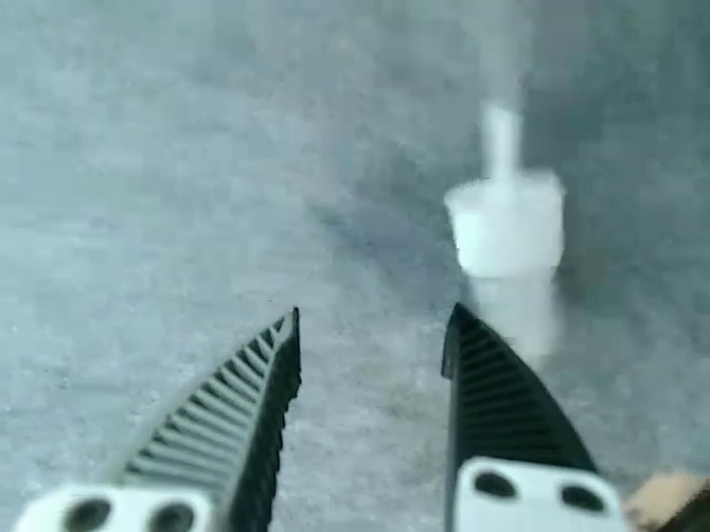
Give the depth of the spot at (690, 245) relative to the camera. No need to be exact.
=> ~12 centimeters
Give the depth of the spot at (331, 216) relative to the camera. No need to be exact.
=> ~14 centimeters
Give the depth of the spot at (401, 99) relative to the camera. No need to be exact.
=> ~13 centimeters
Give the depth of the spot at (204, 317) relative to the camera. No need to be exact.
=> ~16 centimeters
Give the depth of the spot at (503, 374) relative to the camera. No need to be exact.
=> ~10 centimeters
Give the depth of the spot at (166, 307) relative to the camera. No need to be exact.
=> ~16 centimeters
